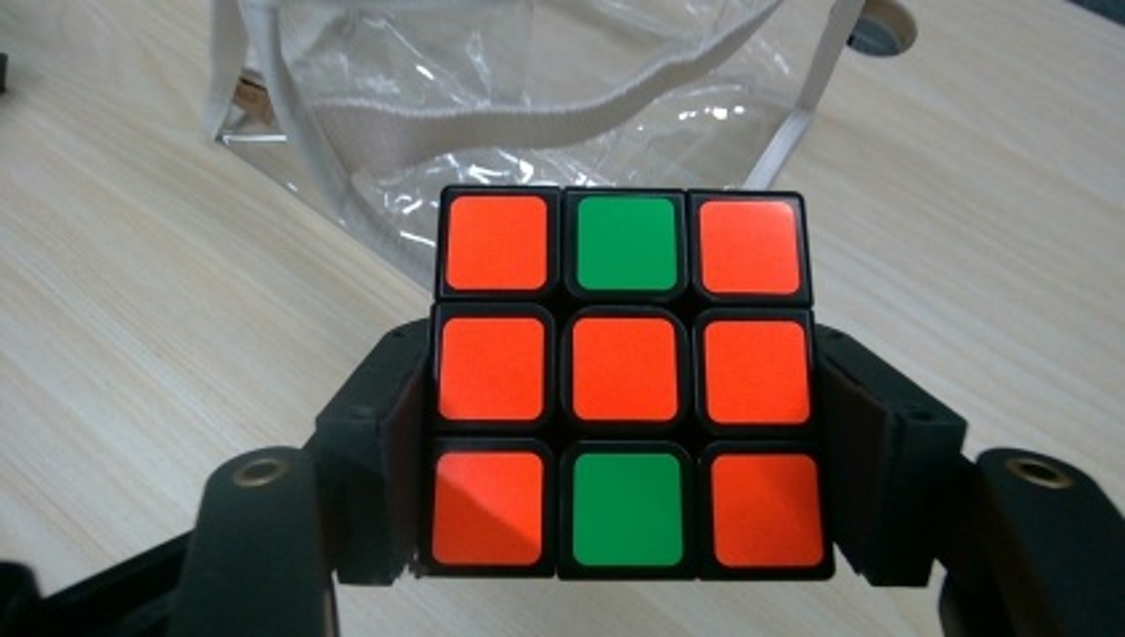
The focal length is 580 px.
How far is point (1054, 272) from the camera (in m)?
0.275
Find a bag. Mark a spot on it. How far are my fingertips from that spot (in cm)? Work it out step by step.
Where the fingertips would meet: pixel (607, 351), depth ≈ 11.2 cm
Bag: pixel (407, 94), depth ≈ 29.9 cm
Ahead = object depth − fingertip depth = 29.9 − 11.2 = 18.7 cm
Right of the fingertips ≈ -8.9 cm
Down from the fingertips ≈ -12.3 cm
Straight-line distance = √(ahead² + right² + down²) = √(18.7² + (-8.9)² + (-12.3)²) = 24.1 cm
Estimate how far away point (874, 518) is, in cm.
6.9
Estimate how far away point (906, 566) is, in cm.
7.0
